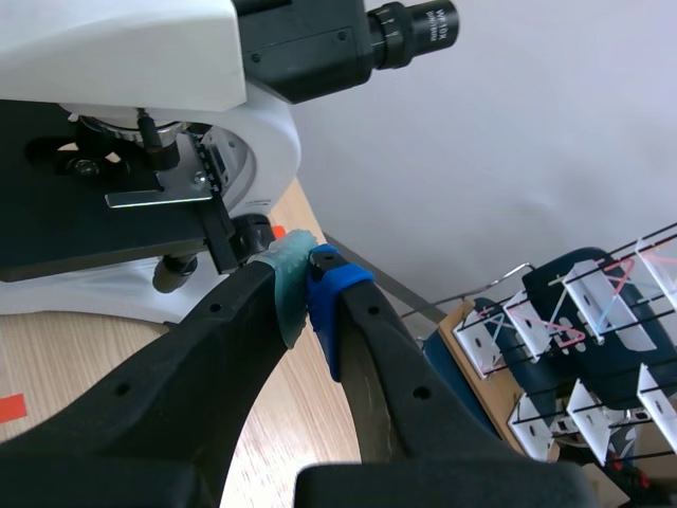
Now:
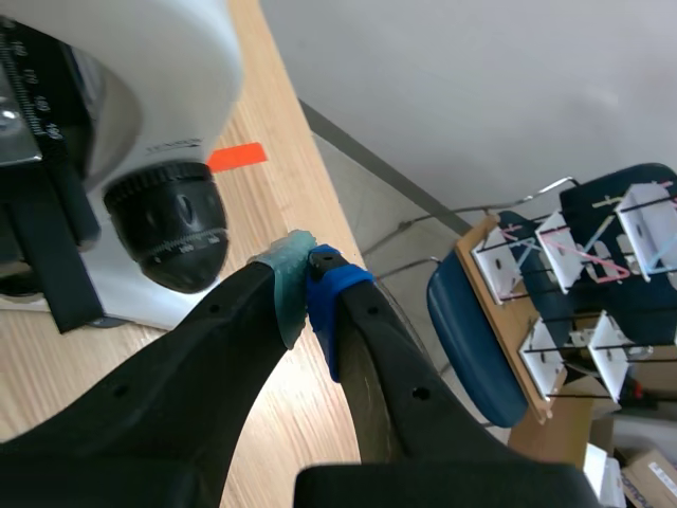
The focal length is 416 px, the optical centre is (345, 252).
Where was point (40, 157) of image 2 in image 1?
[211, 198]
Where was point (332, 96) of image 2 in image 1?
[323, 211]
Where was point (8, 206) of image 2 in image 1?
[200, 216]
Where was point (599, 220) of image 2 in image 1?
[556, 297]
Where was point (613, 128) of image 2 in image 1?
[555, 223]
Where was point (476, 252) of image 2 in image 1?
[457, 331]
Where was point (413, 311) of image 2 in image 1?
hidden
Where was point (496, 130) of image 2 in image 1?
[463, 231]
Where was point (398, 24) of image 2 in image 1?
[374, 153]
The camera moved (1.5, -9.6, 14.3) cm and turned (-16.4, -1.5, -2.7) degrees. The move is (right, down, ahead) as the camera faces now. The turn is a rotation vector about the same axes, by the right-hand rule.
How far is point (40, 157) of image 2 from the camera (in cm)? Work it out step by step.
Match in image 1: (211, 198)
Lens distortion: small
Corrected for the turn = (211, 198) rotated by (16.4, 1.5, 2.7) degrees = (218, 63)
Parallax in x = 218 - 40 = 178 px
Pixels from centre = 218 - 345 = -127 px
Depth = (focal length × move right - pixels from centre × move ahead) / parallax = (416 × 1.5 - (-127) × 14.3) / 178 = (624 - (-1816.1)) / 178 = 2440.1 / 178 = 13.7 cm
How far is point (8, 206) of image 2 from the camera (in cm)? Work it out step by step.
Match in image 1: (200, 216)
Lens distortion: small
Corrected for the turn = (200, 216) rotated by (16.4, 1.5, 2.7) degrees = (207, 83)
Parallax in x = 207 - 8 = 199 px
Pixels from centre = 207 - 345 = -138 px
Depth = (focal length × move right - pixels from centre × move ahead) / parallax = (416 × 1.5 - (-138) × 14.3) / 199 = (624 - (-1973.4)) / 199 = 2597.4 / 199 = 13.1 cm
